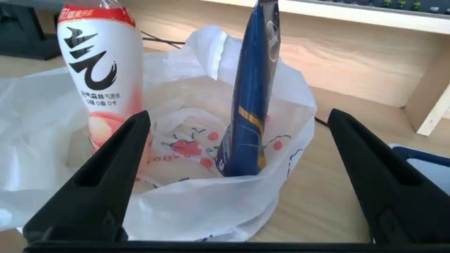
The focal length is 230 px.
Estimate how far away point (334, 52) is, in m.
0.439
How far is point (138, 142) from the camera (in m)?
0.101
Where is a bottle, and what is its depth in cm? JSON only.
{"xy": [99, 34], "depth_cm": 13.4}
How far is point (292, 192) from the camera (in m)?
0.259
